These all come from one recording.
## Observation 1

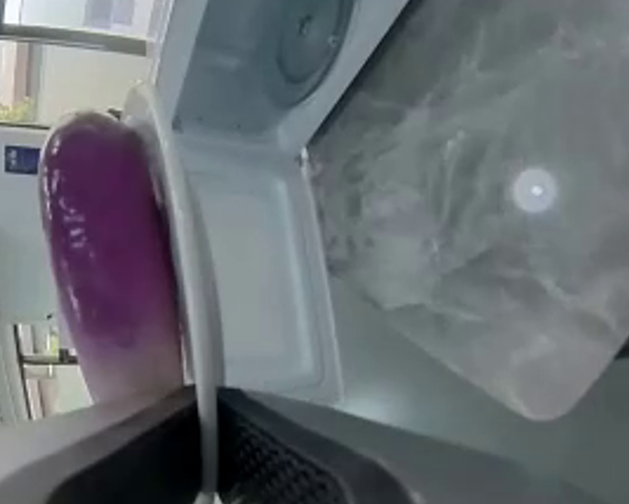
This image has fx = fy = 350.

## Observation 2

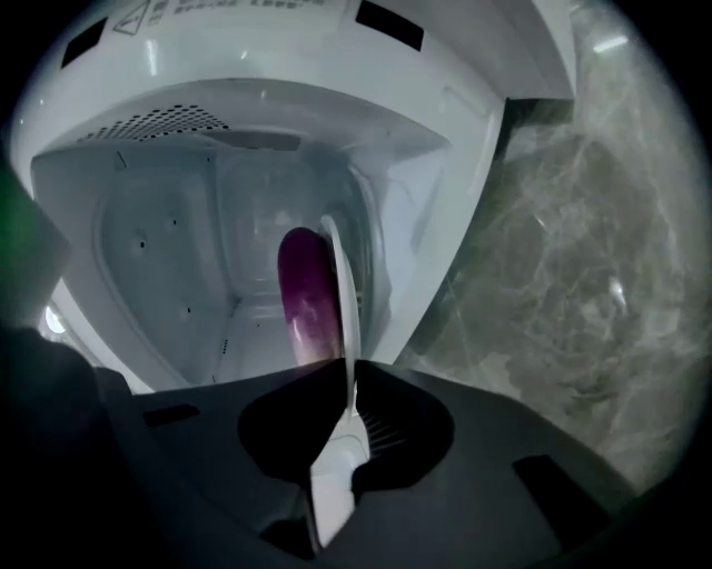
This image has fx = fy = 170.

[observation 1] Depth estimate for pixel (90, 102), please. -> Roughly 294 centimeters from the viewpoint.
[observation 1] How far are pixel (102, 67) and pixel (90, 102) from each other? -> About 39 centimeters apart.
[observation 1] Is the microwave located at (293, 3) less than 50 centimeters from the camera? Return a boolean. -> true
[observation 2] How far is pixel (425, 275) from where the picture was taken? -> Roughly 8 centimeters from the viewpoint.
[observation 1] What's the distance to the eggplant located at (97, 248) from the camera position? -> Looks like 9 centimeters.
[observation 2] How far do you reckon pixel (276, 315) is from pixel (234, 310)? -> Looks like 9 centimeters.
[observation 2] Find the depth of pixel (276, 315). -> 33 centimeters, roughly.
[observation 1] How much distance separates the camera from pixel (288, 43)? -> 39 centimeters from the camera.
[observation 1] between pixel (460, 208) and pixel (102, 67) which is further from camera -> Farther: pixel (102, 67)
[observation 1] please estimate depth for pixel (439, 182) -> It's roughly 35 centimeters from the lens.
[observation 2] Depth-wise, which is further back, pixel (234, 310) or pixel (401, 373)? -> I think pixel (234, 310).
